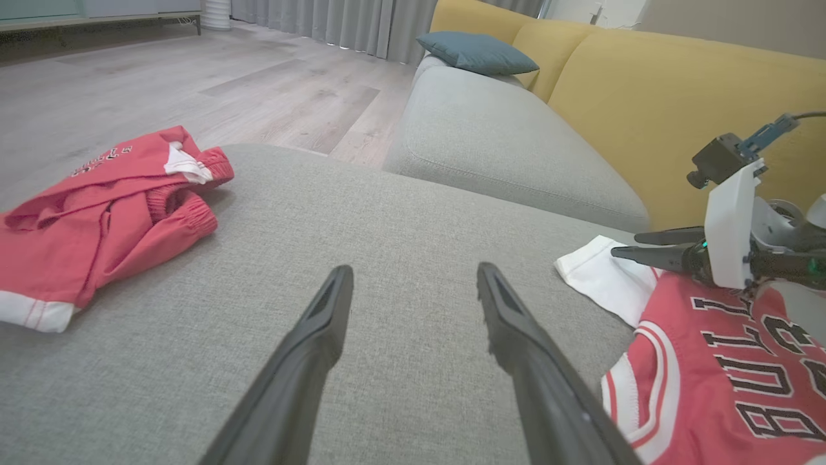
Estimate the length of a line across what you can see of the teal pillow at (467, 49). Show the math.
Physical size ≈ 65.5 cm
Opposite edges: (416, 37), (538, 67)
Apparent size = √((538 − 416)² + (67 − 37)²) = 126 px
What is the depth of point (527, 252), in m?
0.325
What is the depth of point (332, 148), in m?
1.298
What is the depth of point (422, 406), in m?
0.183
